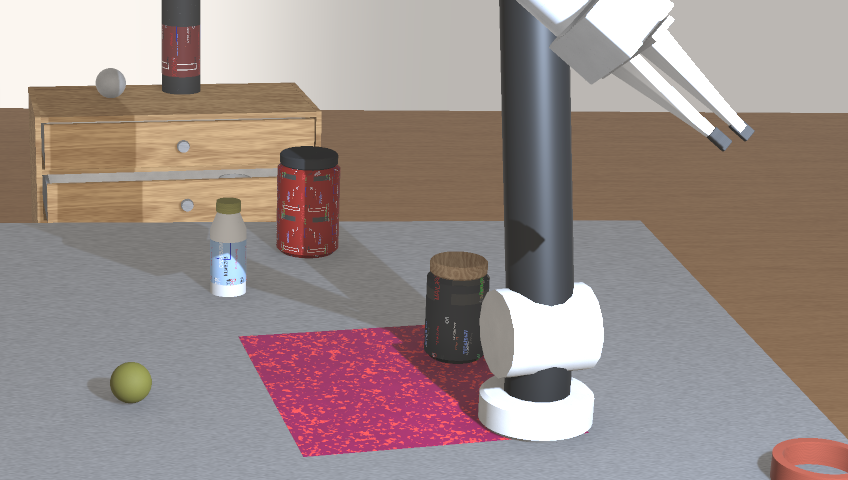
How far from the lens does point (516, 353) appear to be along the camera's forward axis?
1681 millimetres

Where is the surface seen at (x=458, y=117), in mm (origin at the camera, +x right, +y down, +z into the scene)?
(129, -458, 6388)

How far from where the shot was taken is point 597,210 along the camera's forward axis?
17.166 ft

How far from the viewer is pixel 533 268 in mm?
1693

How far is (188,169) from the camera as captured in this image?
372.5cm

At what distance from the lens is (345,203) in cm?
519.6

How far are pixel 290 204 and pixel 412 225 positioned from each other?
0.248 metres

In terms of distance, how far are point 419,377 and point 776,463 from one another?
1.377 feet

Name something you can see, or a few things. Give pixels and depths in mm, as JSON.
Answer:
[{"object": "bottle", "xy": [228, 249], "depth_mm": 2083}, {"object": "ball", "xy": [130, 382], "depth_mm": 1744}]

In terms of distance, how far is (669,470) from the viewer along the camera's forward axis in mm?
1660

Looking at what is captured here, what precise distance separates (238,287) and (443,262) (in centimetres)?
32.8

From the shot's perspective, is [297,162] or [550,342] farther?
[297,162]

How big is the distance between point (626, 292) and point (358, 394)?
500 millimetres

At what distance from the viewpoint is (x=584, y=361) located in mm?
1719

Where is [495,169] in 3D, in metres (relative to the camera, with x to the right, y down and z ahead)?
(0.237, -0.234, 5.664)

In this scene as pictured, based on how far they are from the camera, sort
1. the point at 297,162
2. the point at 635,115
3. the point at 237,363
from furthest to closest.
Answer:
1. the point at 635,115
2. the point at 297,162
3. the point at 237,363

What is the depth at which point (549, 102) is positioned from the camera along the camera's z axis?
1.675 meters
